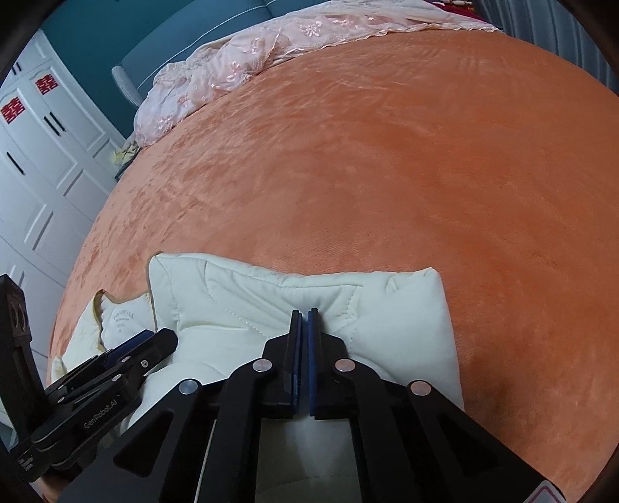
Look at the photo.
closer: point <498, 360> or point <155, 411>: Point <155, 411>.
distance point <498, 360> to point <163, 264>: 215 mm.
point <173, 219> or point <163, 264> farther away: Point <173, 219>.
camera-to-point <211, 281> distance: 144 mm.
point <471, 357> observed depth: 77 mm.
